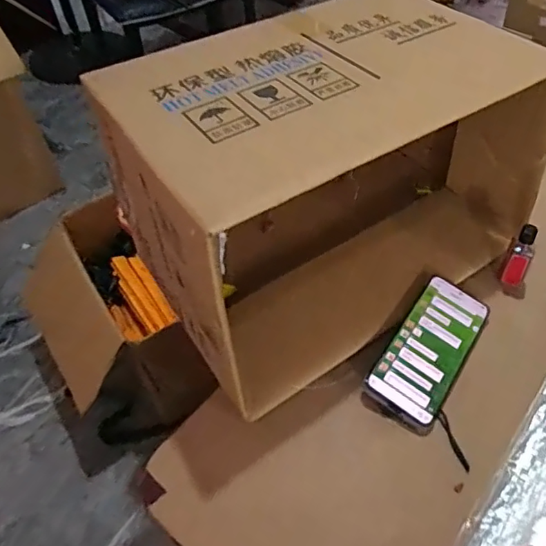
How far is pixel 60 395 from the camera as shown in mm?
1418

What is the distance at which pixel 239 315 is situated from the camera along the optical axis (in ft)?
1.960

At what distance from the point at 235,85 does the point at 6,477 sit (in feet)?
3.742

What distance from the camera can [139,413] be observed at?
4.394ft

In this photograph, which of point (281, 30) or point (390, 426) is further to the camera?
point (281, 30)

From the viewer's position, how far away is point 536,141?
56.6cm

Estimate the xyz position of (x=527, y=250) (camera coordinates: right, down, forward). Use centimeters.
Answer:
(29.4, -2.5, 59.0)

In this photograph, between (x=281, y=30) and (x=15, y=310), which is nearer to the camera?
(x=281, y=30)

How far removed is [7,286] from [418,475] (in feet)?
4.428

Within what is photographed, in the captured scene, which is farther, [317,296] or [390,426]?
[317,296]

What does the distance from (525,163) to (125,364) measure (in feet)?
3.516

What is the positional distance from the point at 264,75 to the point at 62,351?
1.172 meters

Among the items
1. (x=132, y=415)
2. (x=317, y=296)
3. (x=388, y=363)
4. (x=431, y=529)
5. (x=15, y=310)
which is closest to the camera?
(x=431, y=529)

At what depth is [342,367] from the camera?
1.889 ft

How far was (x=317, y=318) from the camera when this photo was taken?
1.959ft

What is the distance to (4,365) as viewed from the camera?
1.481 m

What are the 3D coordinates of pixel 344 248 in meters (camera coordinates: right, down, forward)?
(0.088, -0.030, 0.644)

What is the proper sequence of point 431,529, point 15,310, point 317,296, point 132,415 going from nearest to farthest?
point 431,529 < point 317,296 < point 132,415 < point 15,310

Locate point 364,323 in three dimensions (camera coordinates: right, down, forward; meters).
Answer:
(0.101, 0.054, 0.592)

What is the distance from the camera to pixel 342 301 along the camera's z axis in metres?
0.604

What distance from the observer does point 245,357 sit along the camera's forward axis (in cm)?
57.7

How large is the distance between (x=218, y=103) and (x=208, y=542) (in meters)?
0.377

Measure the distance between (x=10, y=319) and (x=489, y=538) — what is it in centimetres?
138.2
